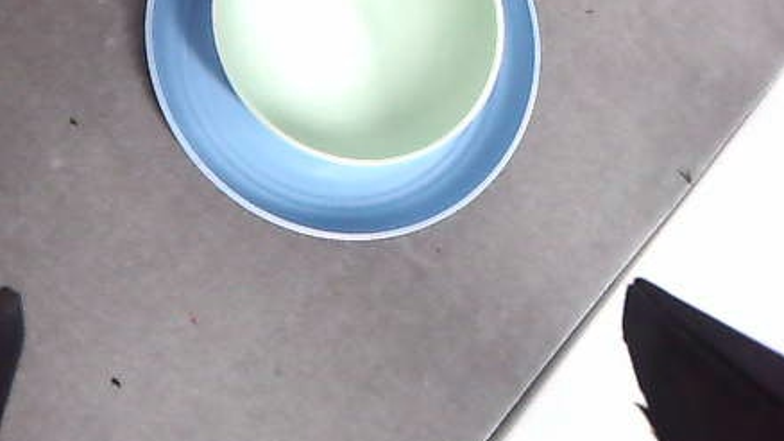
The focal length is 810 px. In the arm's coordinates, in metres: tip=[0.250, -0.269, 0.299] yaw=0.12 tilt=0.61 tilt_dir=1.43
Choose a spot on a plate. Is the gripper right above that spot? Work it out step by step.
Plate: at (280, 172)
Where the gripper would land: (225, 302)
Error right in the image ≈ 0.025 m
Error up in the image ≈ 0.062 m
Image right, in the arm's axes = (cos(yaw), sin(yaw)) = (cos(0.12), sin(0.12)) = (0.993, 0.120)
Image up, in the arm's axes = (-sin(yaw), cos(yaw)) = (-0.120, 0.993)
Move = error right × image right + error up × image up = 0.025 × (0.993, 0.120) + 0.062 × (-0.120, 0.993) = (0.017, 0.065) m
New position = tip + move = (0.250, -0.269) + (0.017, 0.065) = (0.267, -0.204) m
Length of the move = √(0.017² + 0.065²) = 0.067 m
Lined up (within 0.02 m)? 0.067 ≥ 0.02, so no
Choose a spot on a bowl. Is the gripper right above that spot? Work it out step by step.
Bowl: at (358, 18)
Where the gripper would land: (225, 302)
Error right in the image ≈ 0.065 m
Error up in the image ≈ 0.143 m
Image right, in the arm's axes = (cos(yaw), sin(yaw)) = (cos(0.12), sin(0.12)) = (0.993, 0.120)
Image up, in the arm's axes = (-sin(yaw), cos(yaw)) = (-0.120, 0.993)
Move = error right × image right + error up × image up = 0.065 × (0.993, 0.120) + 0.143 × (-0.120, 0.993) = (0.047, 0.150) m
New position = tip + move = (0.250, -0.269) + (0.047, 0.150) = (0.297, -0.119) m
Length of the move = √(0.047² + 0.150²) = 0.157 m
Lined up (within 0.02 m)? 0.157 ≥ 0.02, so no
